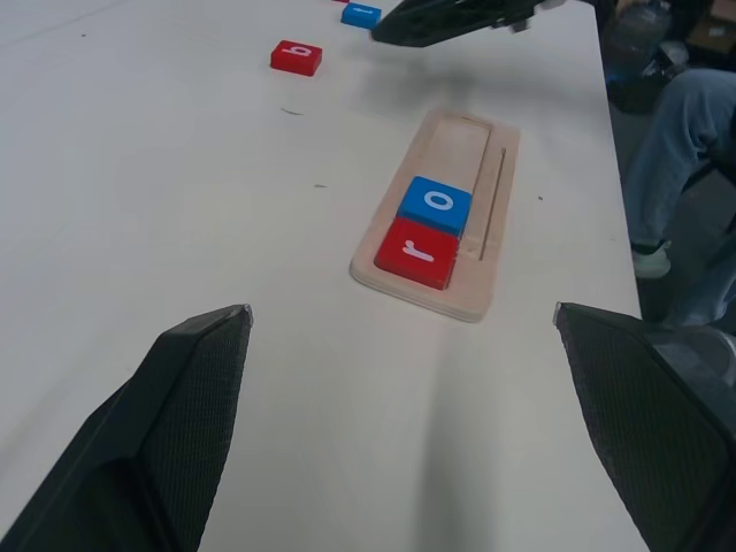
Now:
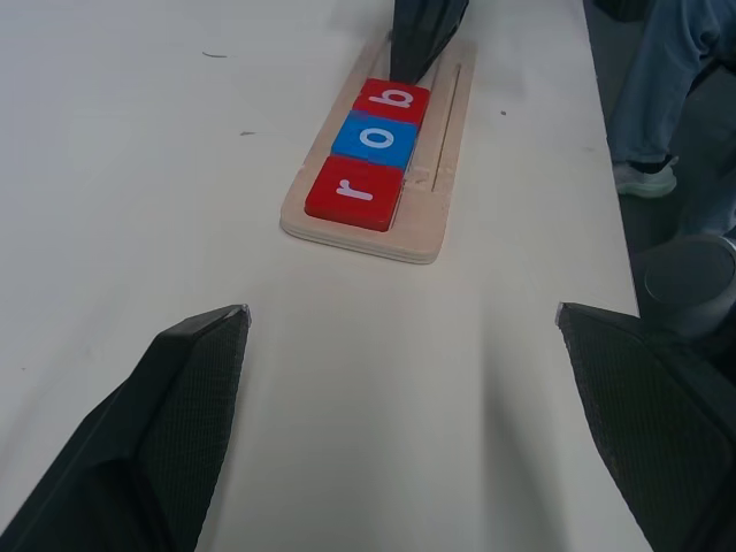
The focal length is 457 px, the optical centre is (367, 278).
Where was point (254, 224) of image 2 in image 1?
[327, 269]
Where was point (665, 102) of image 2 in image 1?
[664, 192]
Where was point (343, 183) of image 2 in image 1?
[408, 243]
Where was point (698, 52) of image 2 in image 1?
[696, 149]
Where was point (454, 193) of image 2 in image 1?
[498, 263]
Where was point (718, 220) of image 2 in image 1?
[704, 308]
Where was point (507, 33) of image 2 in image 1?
[544, 125]
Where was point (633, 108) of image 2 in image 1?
[634, 193]
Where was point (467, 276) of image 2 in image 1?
[508, 338]
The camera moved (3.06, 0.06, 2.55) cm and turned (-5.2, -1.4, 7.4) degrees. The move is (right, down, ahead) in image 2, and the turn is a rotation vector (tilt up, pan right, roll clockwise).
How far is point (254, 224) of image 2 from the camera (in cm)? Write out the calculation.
Match in image 1: (327, 269)
Lens distortion: small
Without the rotation = (327, 269) rotated by (5.2, 1.4, -7.4) degrees = (335, 232)
Parallax in x = 335 - 254 = 81 px
Pixels from centre = 335 - 367 = -32 px
Depth = (focal length * move right - pixels from centre * move ahead) / parallax = (457 * 3.06 - (-32) * 2.55) / 81 = (1398.42 - (-81.6)) / 81 = 1480.02 / 81 = 18.3 cm
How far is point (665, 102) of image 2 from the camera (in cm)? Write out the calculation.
Match in image 1: (664, 192)
Lens distortion: small
Without the rotation = (664, 192) rotated by (5.2, 1.4, -7.4) degrees = (671, 106)
Parallax in x = 671 - 665 = 6 px, too small to triangulate
Estimated depth: about 94.6 cm
